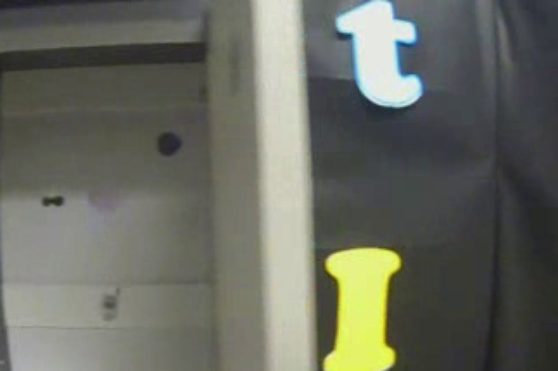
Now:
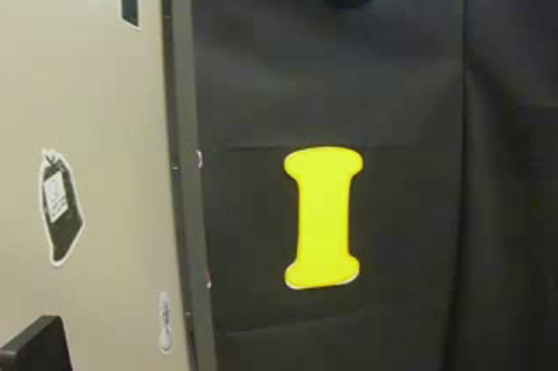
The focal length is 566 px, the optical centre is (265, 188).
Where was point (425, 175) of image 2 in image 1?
[459, 272]
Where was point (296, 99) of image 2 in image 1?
[338, 204]
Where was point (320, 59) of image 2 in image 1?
[360, 166]
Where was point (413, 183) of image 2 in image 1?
[448, 280]
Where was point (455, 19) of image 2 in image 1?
[488, 123]
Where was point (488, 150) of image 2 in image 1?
[518, 245]
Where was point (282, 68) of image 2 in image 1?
[325, 171]
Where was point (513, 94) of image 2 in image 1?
[542, 191]
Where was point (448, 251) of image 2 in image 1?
[479, 341]
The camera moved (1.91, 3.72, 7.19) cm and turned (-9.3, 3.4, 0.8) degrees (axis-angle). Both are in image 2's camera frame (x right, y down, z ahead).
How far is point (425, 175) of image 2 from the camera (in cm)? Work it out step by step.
Match in image 1: (459, 272)
Lens distortion: too large to triangulate
Depth ≈ 113.9 cm
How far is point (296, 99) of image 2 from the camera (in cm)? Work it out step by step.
Match in image 1: (338, 204)
Lens distortion: too large to triangulate
Depth ≈ 104.6 cm
